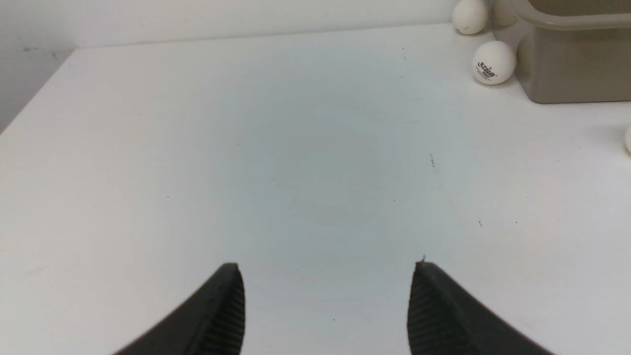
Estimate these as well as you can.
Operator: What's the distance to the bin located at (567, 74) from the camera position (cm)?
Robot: 37.1 centimeters.
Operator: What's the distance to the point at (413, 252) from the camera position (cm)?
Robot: 29.2 centimeters.
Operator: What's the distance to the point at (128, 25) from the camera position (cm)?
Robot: 55.3 centimeters.
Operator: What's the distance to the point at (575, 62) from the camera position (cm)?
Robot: 35.9 centimeters.
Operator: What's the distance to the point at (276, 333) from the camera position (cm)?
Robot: 25.5 centimeters.
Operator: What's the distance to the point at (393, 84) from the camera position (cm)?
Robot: 45.0 centimeters.
